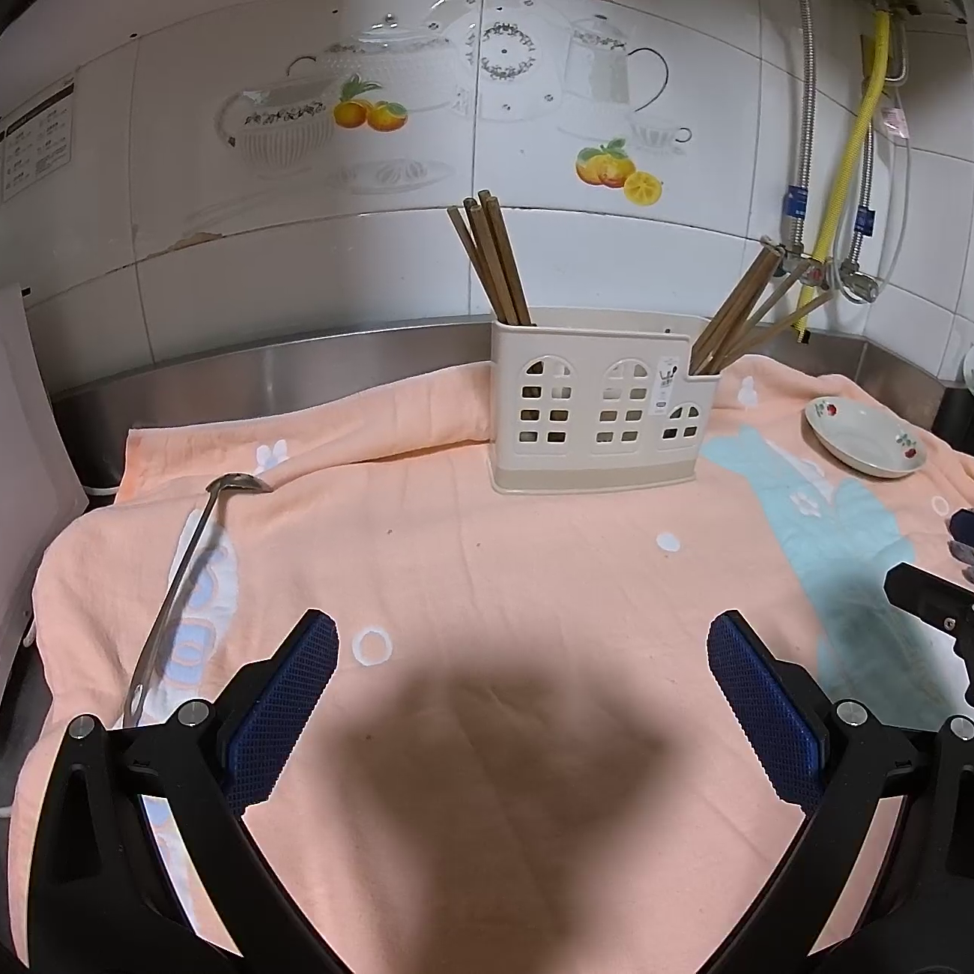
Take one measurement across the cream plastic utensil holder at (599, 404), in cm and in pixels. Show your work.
Real size ≈ 15.4 cm
Edges: (603, 490), (606, 310)
Apparent size = √((606 - 603)² + (490 - 310)²) = 180 px
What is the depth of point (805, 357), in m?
0.55
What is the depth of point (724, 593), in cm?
30.1
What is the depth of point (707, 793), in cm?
18.3
